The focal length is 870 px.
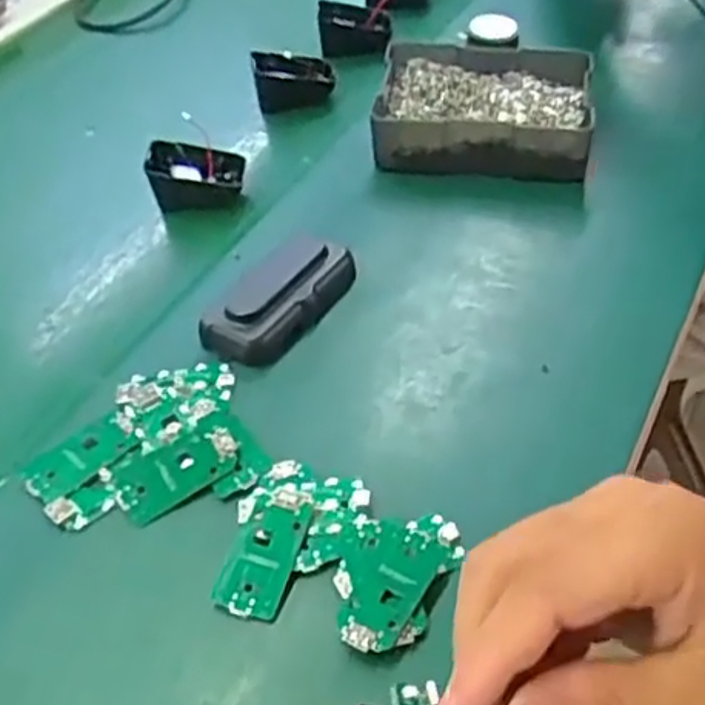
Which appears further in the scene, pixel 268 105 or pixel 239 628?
pixel 268 105

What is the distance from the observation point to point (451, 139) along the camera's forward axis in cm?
62.9

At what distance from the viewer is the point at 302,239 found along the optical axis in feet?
1.964

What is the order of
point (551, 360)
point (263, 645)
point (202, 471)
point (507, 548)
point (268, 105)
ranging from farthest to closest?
point (268, 105)
point (551, 360)
point (202, 471)
point (263, 645)
point (507, 548)

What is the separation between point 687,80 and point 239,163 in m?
0.391

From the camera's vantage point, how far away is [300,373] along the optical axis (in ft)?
1.720

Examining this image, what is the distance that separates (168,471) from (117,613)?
78mm

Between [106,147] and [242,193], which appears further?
[106,147]

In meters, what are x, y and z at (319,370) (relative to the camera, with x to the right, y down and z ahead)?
(-0.019, 0.010, 0.525)

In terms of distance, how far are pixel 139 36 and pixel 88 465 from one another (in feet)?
1.873

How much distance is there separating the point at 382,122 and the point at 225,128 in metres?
0.201

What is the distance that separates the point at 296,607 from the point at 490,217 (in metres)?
0.319

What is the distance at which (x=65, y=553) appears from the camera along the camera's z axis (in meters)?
0.446

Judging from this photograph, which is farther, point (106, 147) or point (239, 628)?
point (106, 147)

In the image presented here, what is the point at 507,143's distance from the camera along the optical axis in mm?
621

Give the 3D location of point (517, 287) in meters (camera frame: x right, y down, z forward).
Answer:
(0.109, -0.043, 0.558)

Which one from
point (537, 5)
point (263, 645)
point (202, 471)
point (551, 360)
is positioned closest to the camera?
point (263, 645)

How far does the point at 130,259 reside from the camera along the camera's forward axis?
0.629m

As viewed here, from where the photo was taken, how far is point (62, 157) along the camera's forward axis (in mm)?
788

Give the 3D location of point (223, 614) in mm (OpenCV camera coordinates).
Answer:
(-59, 123, 415)

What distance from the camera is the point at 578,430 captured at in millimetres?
496

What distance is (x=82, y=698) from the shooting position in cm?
39.5

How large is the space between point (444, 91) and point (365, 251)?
18.5 centimetres
